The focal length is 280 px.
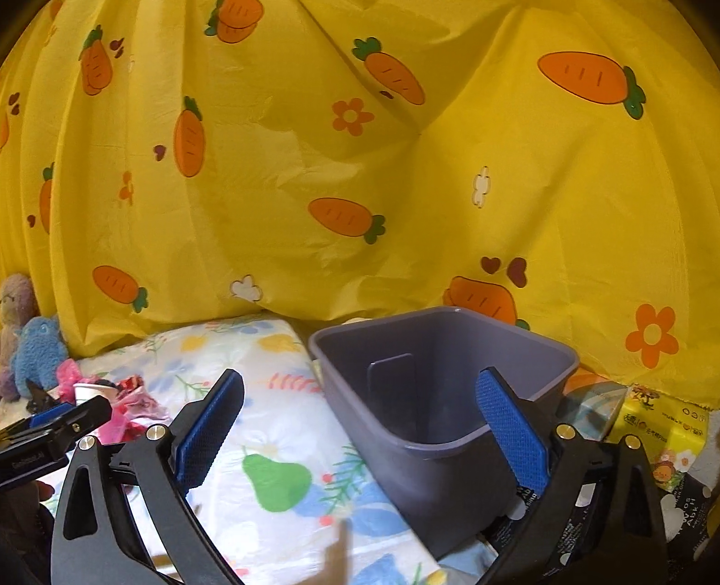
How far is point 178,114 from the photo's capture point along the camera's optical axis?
35.2cm

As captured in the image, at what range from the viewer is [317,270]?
0.604 meters

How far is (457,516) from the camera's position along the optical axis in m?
0.179

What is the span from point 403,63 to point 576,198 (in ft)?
1.171

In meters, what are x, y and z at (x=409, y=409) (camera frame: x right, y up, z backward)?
(0.077, -0.180, -0.407)

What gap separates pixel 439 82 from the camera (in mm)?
385

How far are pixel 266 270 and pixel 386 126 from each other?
15.14 inches

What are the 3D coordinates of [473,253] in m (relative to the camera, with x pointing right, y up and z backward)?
(0.195, 0.067, -0.457)

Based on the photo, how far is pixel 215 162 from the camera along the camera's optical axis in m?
0.447

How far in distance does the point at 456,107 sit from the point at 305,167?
0.328 m

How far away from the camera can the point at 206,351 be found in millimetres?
438

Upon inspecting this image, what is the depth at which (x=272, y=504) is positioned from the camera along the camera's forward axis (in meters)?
0.182

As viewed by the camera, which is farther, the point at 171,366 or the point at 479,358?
the point at 171,366

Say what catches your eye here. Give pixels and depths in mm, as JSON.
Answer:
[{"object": "grey plastic bin", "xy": [434, 408], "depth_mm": 424}]

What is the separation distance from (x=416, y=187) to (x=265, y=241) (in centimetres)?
33.5

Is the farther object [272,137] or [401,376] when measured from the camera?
[272,137]

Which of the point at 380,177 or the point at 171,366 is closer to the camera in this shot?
the point at 171,366

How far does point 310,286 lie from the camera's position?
59.5cm
